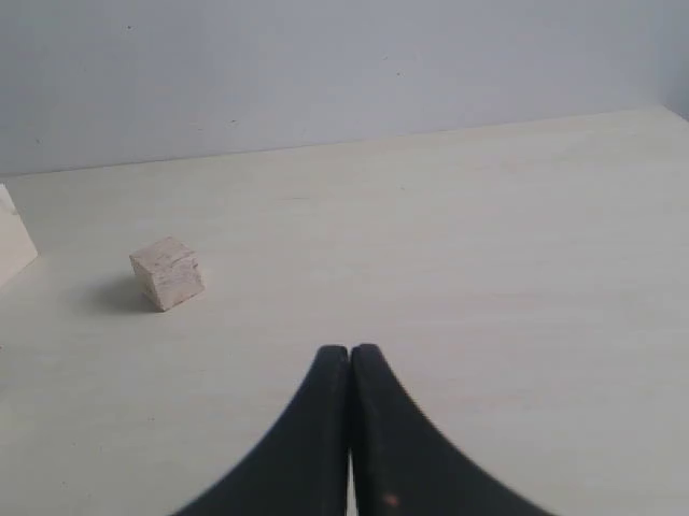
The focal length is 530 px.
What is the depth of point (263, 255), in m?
0.492
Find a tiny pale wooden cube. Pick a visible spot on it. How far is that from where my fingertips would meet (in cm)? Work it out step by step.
Where the fingertips would meet: at (349, 386), depth ≈ 12.0 cm
Tiny pale wooden cube: at (166, 266), depth ≈ 42.1 cm
Forward = object depth − fingertip depth = 42.1 − 12.0 = 30.1 cm
Right of the fingertips ≈ -14.1 cm
Down from the fingertips ≈ -1.1 cm
Total distance = √(forward² + right² + down²) = √(30.1² + (-14.1)² + (-1.1)²) = 33.3 cm
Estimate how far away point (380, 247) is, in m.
0.486
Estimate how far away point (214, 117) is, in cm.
66.3
